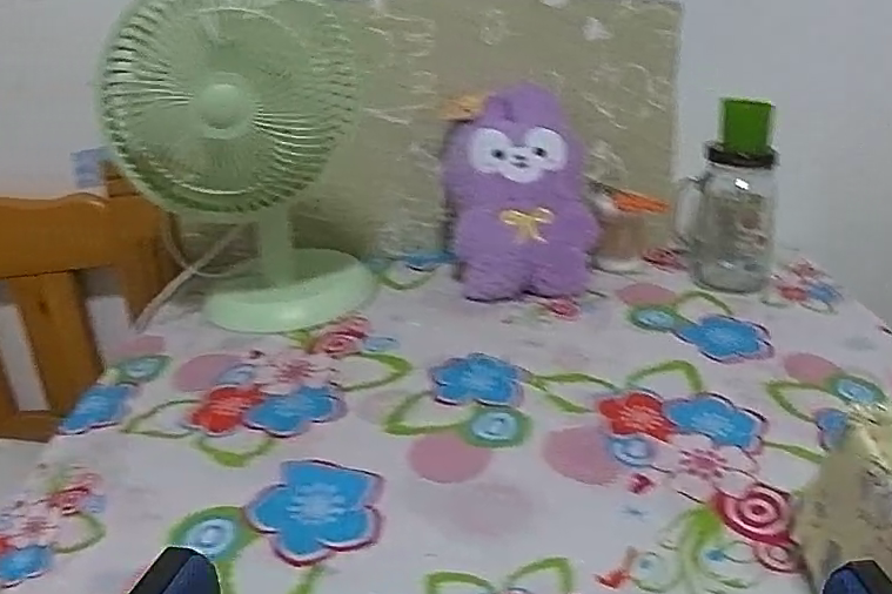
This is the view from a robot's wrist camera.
Q: Keeping the green lid visible while masking the purple plush, from which side of the image should a card slide in: right or left?
1: left
2: right
A: 1
Q: Could the gripper sweep through the whole left half of the photo and hit the green lid?
1: no
2: yes
A: 1
Q: After spinning the image half a turn, is the fabric bin near [857, 484] on the left-hand side?
1: no
2: yes
A: 2
Q: A hand reaching in from which edge of the photo is more likely to knock the fabric bin near [857, 484], right or left?
1: right
2: left
A: 1
